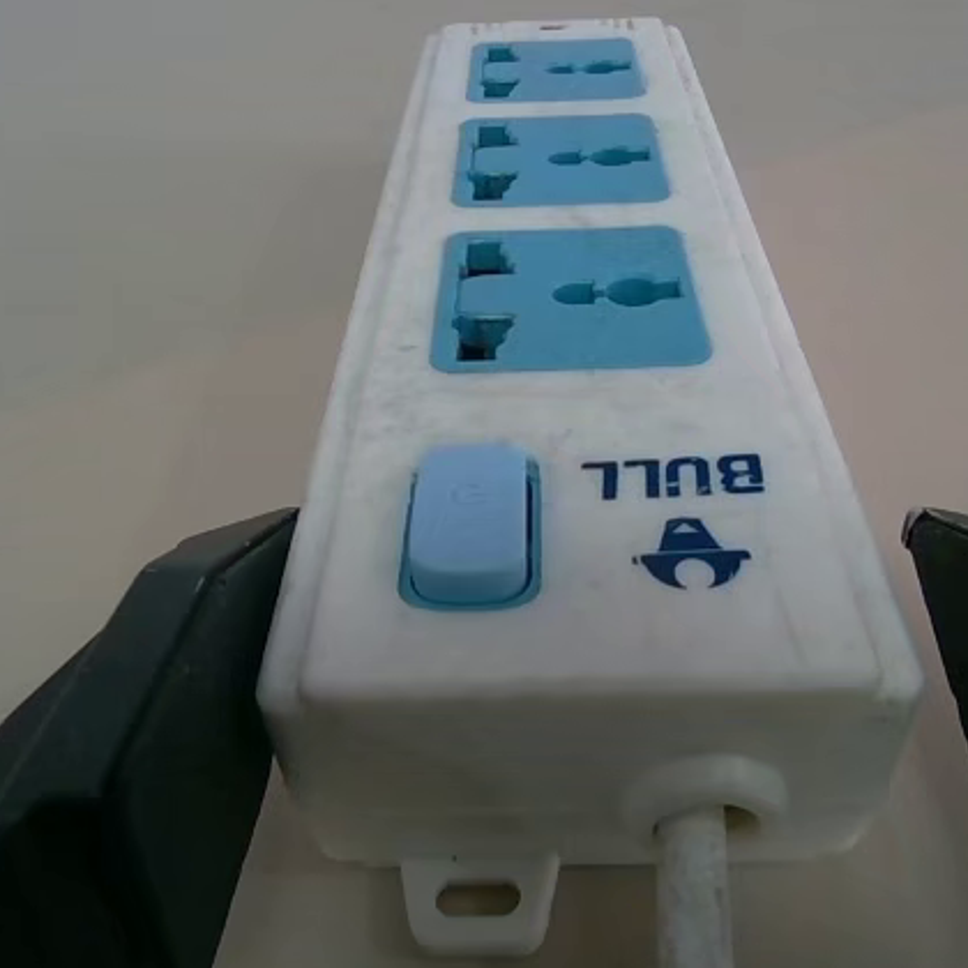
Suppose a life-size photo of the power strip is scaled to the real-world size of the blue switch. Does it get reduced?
Yes.

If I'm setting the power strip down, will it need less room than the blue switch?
No.

